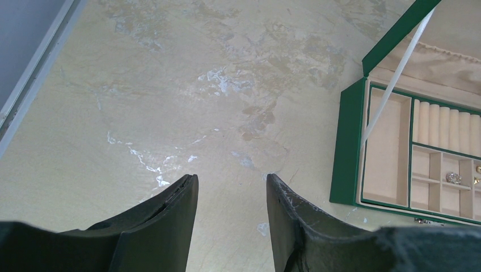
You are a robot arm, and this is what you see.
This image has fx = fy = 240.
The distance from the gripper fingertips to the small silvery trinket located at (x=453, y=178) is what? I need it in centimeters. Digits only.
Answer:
35.2
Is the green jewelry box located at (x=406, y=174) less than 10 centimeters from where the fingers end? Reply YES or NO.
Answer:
NO.
